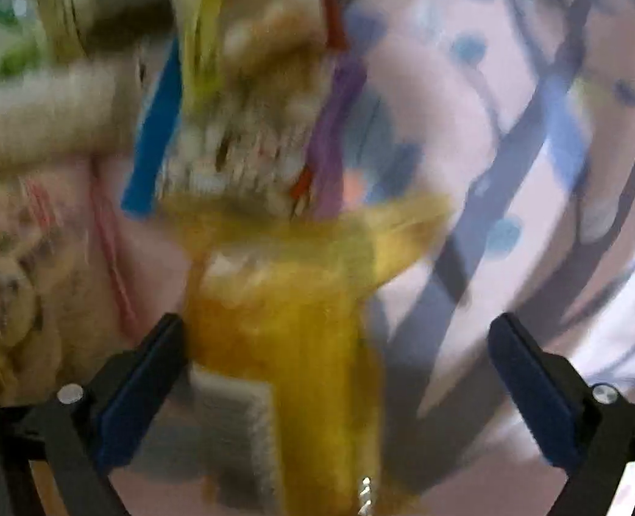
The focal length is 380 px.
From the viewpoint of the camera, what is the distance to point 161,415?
105mm

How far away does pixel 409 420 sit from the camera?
0.355 ft

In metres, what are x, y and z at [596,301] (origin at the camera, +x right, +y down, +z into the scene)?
(0.105, 0.020, 0.113)

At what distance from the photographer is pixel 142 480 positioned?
0.103m

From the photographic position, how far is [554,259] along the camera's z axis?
0.374ft

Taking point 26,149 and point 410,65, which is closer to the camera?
point 26,149

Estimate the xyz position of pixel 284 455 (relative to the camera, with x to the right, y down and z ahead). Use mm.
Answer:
(-9, 54, 91)

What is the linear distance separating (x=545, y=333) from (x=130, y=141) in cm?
15.0

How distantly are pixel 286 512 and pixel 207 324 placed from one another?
62mm

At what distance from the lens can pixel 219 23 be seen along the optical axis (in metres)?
0.079

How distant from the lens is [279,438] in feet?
0.298

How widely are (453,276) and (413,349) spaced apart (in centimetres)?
2.6

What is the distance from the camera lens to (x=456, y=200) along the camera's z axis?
11.4 centimetres

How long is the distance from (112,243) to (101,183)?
2.0 centimetres

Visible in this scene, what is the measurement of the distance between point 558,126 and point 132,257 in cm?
16.2

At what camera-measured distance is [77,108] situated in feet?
0.282

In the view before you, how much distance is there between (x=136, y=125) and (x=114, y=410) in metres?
0.079

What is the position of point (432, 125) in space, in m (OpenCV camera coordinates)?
(0.039, -0.044, 0.116)

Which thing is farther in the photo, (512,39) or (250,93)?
(512,39)

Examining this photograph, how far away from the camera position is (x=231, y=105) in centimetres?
9.0

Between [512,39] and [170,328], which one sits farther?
[512,39]
